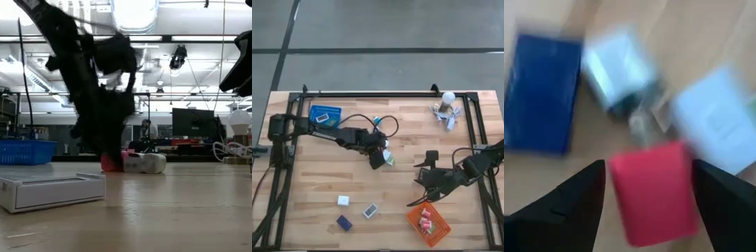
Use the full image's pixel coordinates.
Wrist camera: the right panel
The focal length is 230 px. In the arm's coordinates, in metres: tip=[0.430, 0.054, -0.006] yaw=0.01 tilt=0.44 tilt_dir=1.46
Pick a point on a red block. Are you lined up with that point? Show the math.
Red block: at (656, 189)
Going straight down, the gripper lands at: (650, 167)
Gap right in the image ≈ 0.000 m
Gap up in the image ≈ -0.007 m
Image right, in the arm's axes = (cos(yaw), sin(yaw)) = (cos(0.01), sin(0.01)) = (1.000, 0.010)
Image up, in the arm's axes = (-sin(yaw), cos(yaw)) = (-0.010, 1.000)
Move = gap right × image right + gap up × image up = 0.000 × (1.000, 0.010) + (-0.007) × (-0.010, 1.000) = (0.000, -0.007) m
Target = tip + move = (0.430, 0.054) + (0.000, -0.007) = (0.430, 0.047) m
Distance to move = √(0.000² + (-0.007)²) = 0.007 m
Lined up (within 0.02 m)? 0.007 < 0.02, so yes
